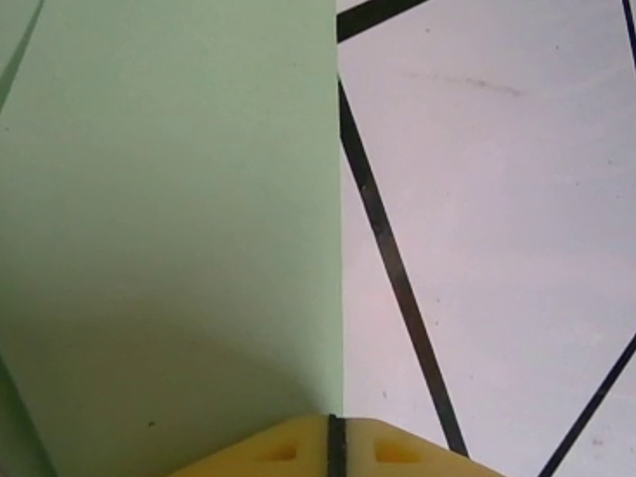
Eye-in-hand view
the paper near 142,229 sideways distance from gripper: Left: 0.02 m.
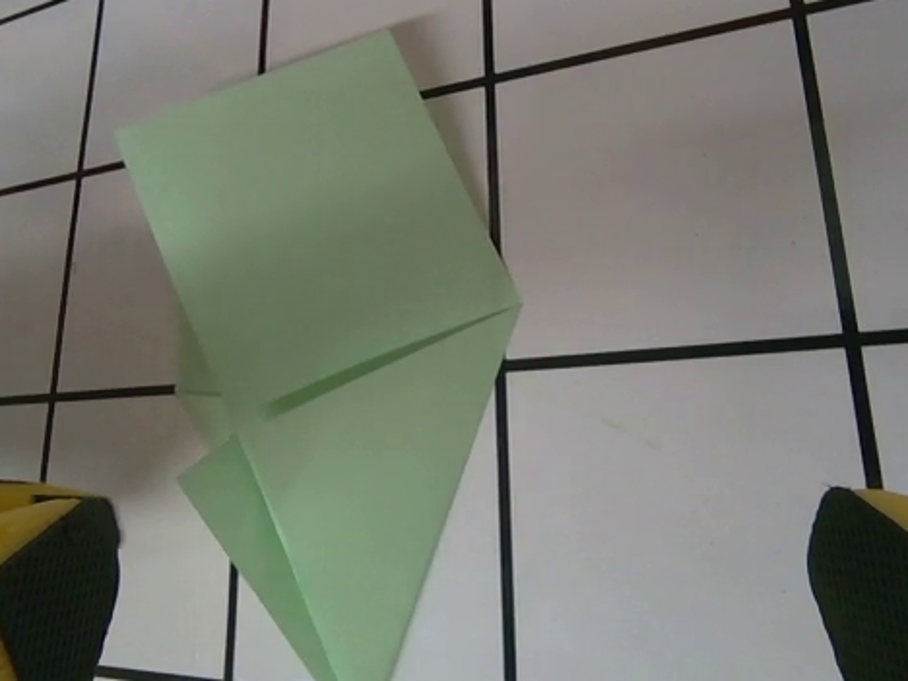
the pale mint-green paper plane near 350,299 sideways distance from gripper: Left: 0.03 m.
